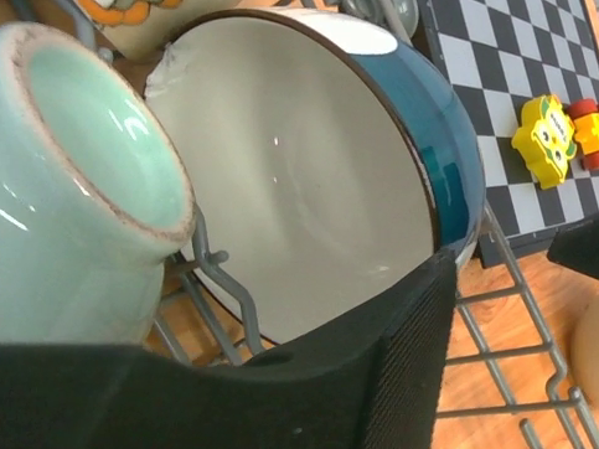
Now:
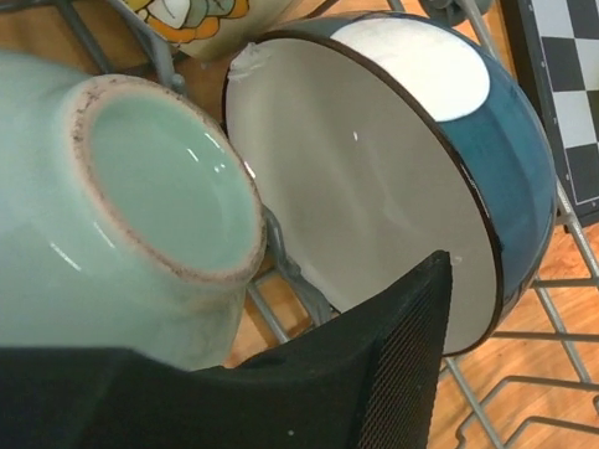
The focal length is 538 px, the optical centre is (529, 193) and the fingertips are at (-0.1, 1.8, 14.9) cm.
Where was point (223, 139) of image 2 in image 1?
[151, 114]
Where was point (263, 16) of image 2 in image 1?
[195, 11]
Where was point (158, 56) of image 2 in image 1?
[82, 36]
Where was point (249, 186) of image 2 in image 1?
[177, 162]
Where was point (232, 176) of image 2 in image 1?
[158, 148]
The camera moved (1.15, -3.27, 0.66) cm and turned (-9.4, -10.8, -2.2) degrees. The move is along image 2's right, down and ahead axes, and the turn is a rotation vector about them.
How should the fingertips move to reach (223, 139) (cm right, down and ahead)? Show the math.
In image 1: (151, 114)
Lens distortion: small
With the camera's turn undone = (151, 114) rotated by (9.4, 10.8, 2.2) degrees = (280, 22)
Parallax in y = 22 - 139 = -117 px
Pixels from centre = 22 - 193 = -171 px
Depth = (focal length * move down - pixels from centre * move ahead) / parallax = (538 * (-3.27) - (-171) * 0.66) / (-117) = (-1759.26 - (-112.86)) / (-117) = -1646.4 / (-117) = 14.1 cm
Right of the camera = (x - centre x) * depth / focal length = (223 - 529) * 14.1 / 538 = -8.0 cm
Down from the camera = (y - centre y) * depth / focal length = (139 - 193) * 14.1 / 538 = -1.4 cm
From the fingertips = (right, down, depth) - fingertips = (-8.0, -1.4, 14.1) - (-0.1, 1.8, 14.9) = (-7.9, -3.2, -0.8) cm
Between the fingers? no
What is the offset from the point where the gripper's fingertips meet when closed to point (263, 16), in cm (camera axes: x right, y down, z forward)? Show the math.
In image 1: (195, 11)
Lens distortion: small
With the camera's turn undone = (195, 11) rotated by (9.4, 10.8, 2.2) degrees = (313, -82)
Parallax in y = -82 - 16 = -98 px
Pixels from centre = -82 - 193 = -275 px
Depth = (focal length * move down - pixels from centre * move ahead) / parallax = (538 * (-3.27) - (-275) * 0.66) / (-98) = (-1759.26 - (-181.5)) / (-98) = -1577.76 / (-98) = 16.1 cm
Right of the camera = (x - centre x) * depth / focal length = (263 - 529) * 16.1 / 538 = -8.0 cm
Down from the camera = (y - centre y) * depth / focal length = (16 - 193) * 16.1 / 538 = -5.3 cm
From the fingertips = (right, down, depth) - fingertips = (-8.0, -5.3, 16.1) - (-0.1, 1.8, 14.9) = (-7.9, -7.1, 1.2) cm
Between the fingers? no
